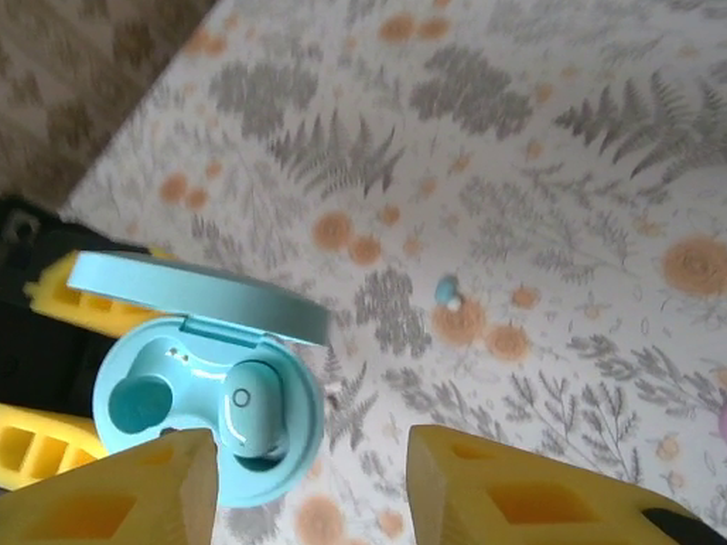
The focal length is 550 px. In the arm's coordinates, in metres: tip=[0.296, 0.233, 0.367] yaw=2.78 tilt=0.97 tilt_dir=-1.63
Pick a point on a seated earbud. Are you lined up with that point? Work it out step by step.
Seated earbud: at (253, 408)
Going straight down, the gripper lands at: (513, 499)
Gap right in the picture ~ -0.023 m
Gap up in the picture ~ 0.013 m
Picture right, in the arm's axes = (cos(yaw), sin(yaw)) = (cos(2.78), sin(2.78)) = (-0.935, 0.354)
Picture up, in the arm's axes = (-sin(yaw), cos(yaw)) = (-0.354, -0.935)
Move = gap right * picture right + gap up * picture up = -0.023 * (-0.935, 0.354) + 0.013 * (-0.354, -0.935) = (0.017, -0.020) m
Goal = tip + move = (0.296, 0.233) + (0.017, -0.020) = (0.313, 0.213) m
Length of the move = sqrt(0.017**2 + (-0.020)**2) = 0.026 m
Lined up (within 0.02 m)? 0.026 >= 0.02, so no
